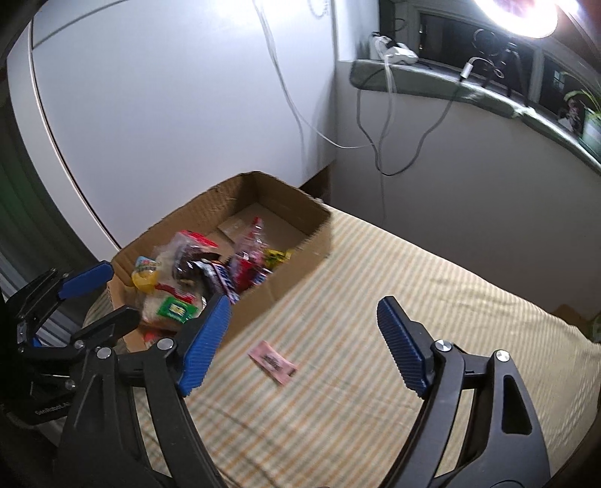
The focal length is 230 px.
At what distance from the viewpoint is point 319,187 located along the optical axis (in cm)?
78.5

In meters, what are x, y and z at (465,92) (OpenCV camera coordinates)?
(0.349, -0.310, 0.327)

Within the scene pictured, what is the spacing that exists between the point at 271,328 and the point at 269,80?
0.427 meters

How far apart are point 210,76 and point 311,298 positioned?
359mm

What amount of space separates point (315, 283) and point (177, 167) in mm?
276

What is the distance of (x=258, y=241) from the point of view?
24.5cm

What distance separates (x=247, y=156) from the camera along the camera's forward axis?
431 millimetres

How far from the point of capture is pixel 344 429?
0.152 meters

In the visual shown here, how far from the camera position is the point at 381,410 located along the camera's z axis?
16.1cm

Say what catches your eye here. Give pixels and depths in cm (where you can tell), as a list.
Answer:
- striped cloth [413,282]: 25.0 cm
- green packet [177,310]: 19.8 cm
- open cardboard box [301,240]
- pink packet [272,361]: 20.0 cm

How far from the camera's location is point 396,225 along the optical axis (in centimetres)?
68.9

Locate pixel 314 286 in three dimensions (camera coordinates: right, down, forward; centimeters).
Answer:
(1.5, 5.7, 26.1)

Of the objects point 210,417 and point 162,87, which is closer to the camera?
point 210,417

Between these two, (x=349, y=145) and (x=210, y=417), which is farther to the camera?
(x=349, y=145)

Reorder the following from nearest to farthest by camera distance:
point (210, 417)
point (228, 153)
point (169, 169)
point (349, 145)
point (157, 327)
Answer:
1. point (210, 417)
2. point (157, 327)
3. point (169, 169)
4. point (228, 153)
5. point (349, 145)

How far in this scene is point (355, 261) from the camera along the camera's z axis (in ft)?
0.914

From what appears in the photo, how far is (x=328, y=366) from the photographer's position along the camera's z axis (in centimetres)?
19.8

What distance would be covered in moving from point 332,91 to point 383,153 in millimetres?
219
